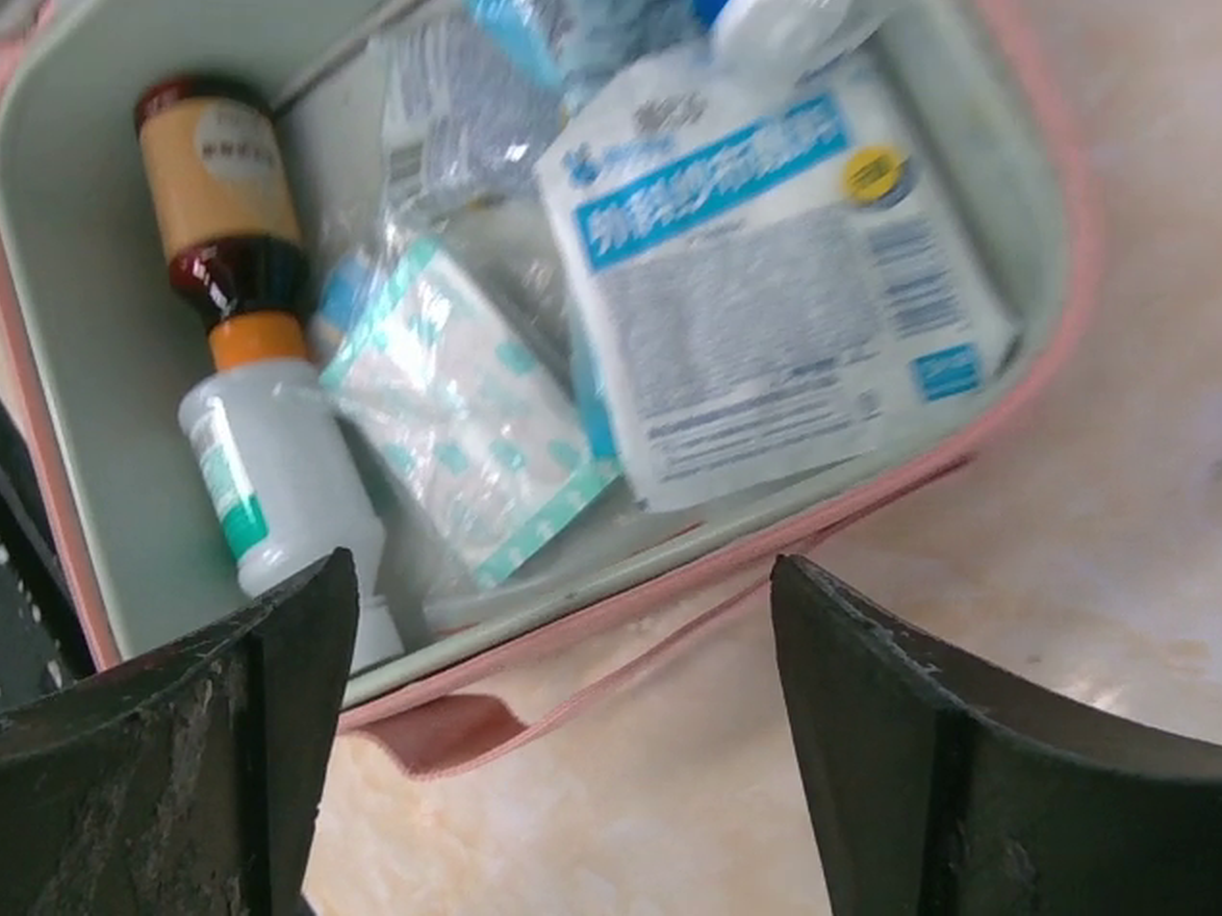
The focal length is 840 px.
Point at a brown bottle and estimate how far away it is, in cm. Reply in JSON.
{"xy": [214, 164], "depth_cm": 26.1}
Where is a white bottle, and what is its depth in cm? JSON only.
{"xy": [258, 416], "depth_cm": 24.9}
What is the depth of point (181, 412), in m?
0.26
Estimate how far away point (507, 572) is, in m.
0.25
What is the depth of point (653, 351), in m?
0.20
